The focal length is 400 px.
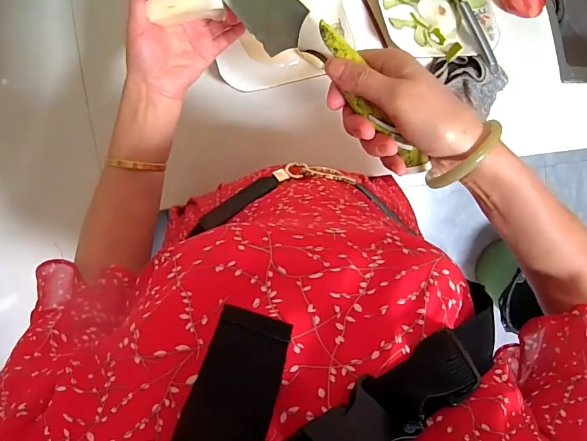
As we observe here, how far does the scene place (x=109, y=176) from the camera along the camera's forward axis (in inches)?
13.24

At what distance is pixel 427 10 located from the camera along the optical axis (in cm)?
50.4

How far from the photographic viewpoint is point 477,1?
50.7cm

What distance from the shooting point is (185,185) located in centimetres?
55.8

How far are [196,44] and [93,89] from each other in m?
0.281

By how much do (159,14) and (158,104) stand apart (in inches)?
3.26

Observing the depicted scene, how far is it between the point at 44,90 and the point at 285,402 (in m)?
0.590

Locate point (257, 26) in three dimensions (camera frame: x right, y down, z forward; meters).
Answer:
(-0.022, -0.144, 0.277)

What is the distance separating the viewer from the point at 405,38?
1.689 ft

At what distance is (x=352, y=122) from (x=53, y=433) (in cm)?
25.4

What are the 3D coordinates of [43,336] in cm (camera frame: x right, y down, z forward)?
(-16.1, 7.8, 22.1)

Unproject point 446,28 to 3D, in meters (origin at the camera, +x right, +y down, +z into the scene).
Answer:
(0.238, -0.274, 0.516)

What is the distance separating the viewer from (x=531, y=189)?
9.46 inches

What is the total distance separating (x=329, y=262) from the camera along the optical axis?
215mm

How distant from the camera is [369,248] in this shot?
0.226 metres

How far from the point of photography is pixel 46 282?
0.274m
